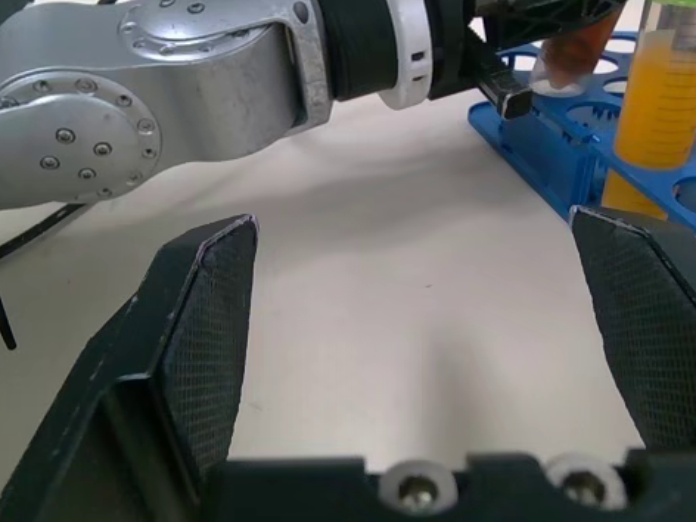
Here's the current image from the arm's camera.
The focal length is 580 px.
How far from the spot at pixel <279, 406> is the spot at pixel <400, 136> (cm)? 18.9 cm
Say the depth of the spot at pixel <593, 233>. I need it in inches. 3.7 in
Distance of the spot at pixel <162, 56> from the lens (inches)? 6.9 in
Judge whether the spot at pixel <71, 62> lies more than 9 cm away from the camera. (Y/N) Y
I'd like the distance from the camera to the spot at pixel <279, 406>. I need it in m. 0.196 m
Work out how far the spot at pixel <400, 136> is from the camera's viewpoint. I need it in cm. 33.2 cm
